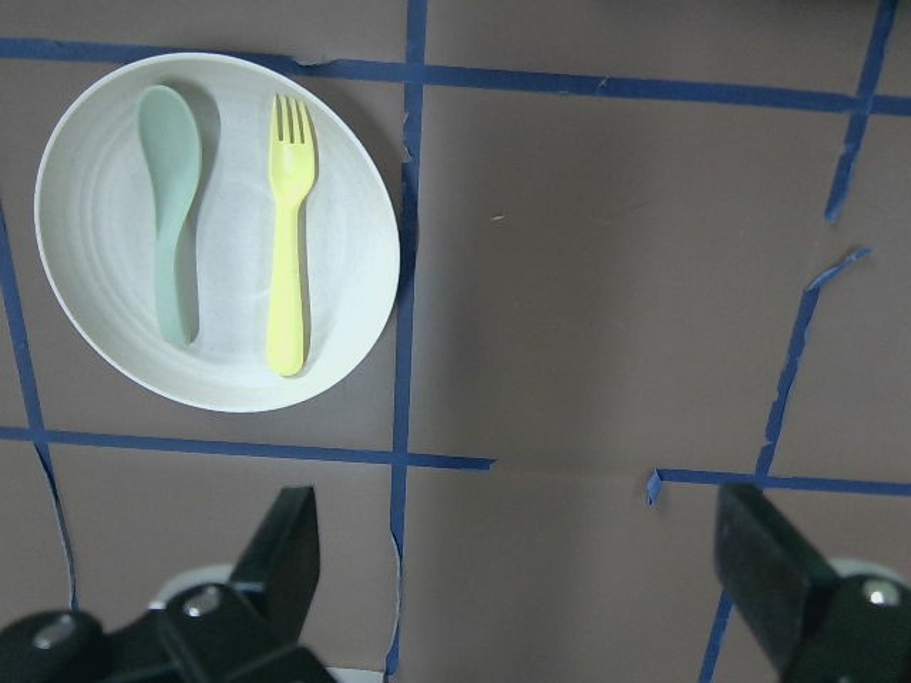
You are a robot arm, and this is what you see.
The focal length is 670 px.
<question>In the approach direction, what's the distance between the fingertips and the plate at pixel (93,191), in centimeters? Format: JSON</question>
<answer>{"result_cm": 23.1}</answer>
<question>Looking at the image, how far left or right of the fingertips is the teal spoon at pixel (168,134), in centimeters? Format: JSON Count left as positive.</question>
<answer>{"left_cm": 17.7}</answer>
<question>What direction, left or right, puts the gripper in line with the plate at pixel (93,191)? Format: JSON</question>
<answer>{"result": "left"}</answer>
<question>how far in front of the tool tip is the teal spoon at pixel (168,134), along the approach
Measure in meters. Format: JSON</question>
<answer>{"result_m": 0.220}</answer>
